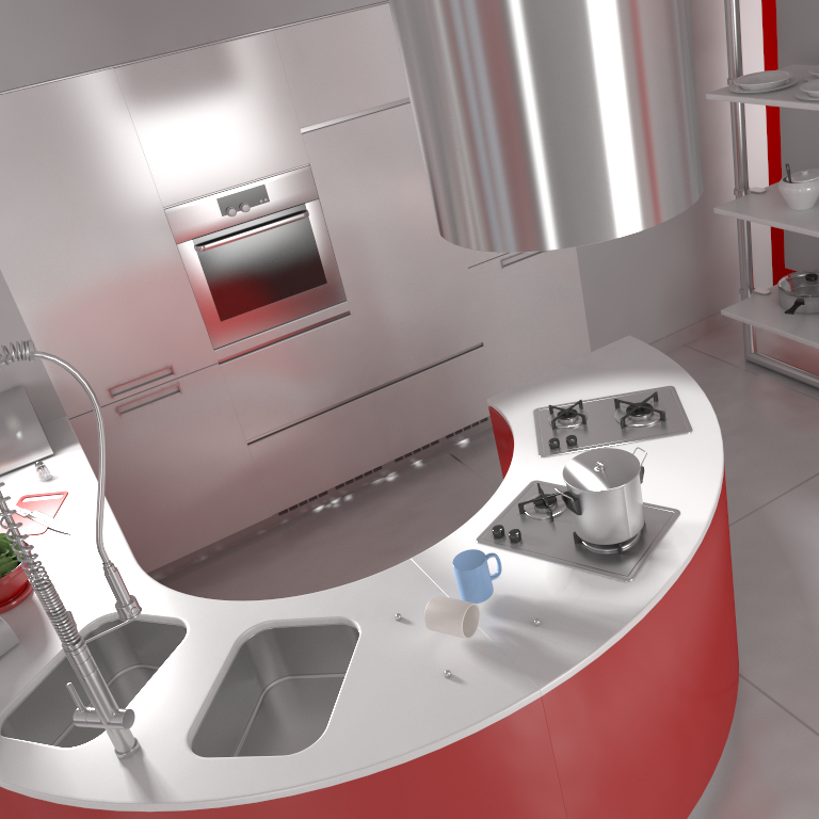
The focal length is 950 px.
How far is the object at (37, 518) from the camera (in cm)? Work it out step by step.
Opposite edges: (16, 506), (69, 533)
True size ≈ 18.6 cm
Apparent size = √((69 - 16)² + (533 - 506)²) = 59 px
Distance from the camera = focal length · true size / apparent size = 950 · 18.6 / 59 = 299.5 cm
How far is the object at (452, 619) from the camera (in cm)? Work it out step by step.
Opposite edges: (425, 610), (478, 623)
True size ≈ 12.4 cm
Apparent size = √((478 - 425)² + (623 - 610)²) = 55 px
Distance from the camera = focal length · true size / apparent size = 950 · 12.4 / 55 = 214.2 cm
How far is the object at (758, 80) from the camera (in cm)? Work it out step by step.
Opposite edges: (731, 85), (792, 76)
True size ≈ 26.0 cm
Apparent size = √((792 - 731)² + (85 - 76)²) = 62 px
Distance from the camera = focal length · true size / apparent size = 950 · 26.0 / 62 = 398.4 cm
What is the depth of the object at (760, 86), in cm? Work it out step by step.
Opposite edges: (732, 85), (793, 79)
True size ≈ 26.0 cm
Apparent size = √((793 - 732)² + (85 - 79)²) = 61 px
Distance from the camera = focal length · true size / apparent size = 950 · 26.0 / 61 = 404.9 cm
